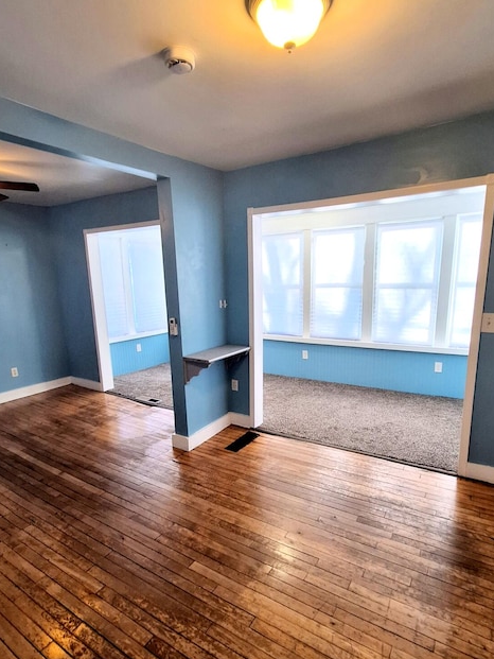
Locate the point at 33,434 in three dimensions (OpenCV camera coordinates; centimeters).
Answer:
(-222, 112, 368)

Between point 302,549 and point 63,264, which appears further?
point 63,264

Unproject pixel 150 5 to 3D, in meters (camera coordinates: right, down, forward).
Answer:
(-0.35, -1.18, 1.42)

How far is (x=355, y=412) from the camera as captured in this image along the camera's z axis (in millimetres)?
4036

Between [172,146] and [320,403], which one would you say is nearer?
[172,146]

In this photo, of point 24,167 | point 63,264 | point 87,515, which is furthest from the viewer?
point 63,264

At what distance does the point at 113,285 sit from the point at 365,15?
507cm

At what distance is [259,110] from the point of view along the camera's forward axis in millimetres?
2238

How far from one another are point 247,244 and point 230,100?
1.44m

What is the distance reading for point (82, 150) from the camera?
2.43 m

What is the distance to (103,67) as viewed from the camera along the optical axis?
1.79 meters

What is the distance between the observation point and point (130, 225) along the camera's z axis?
442cm

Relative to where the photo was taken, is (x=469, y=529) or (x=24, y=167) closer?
(x=469, y=529)

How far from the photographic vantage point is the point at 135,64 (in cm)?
178

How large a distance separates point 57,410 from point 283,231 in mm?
3977

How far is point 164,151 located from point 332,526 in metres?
3.00

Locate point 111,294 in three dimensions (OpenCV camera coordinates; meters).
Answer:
(-2.13, -0.51, 5.74)

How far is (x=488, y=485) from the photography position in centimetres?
247

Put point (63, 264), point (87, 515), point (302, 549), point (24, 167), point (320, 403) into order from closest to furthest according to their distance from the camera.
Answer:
point (302, 549)
point (87, 515)
point (24, 167)
point (320, 403)
point (63, 264)

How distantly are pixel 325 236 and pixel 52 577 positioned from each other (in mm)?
4811

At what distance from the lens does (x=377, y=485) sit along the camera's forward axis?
2.55m

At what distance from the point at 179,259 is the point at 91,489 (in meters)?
1.97

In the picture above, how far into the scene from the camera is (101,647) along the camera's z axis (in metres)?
1.45
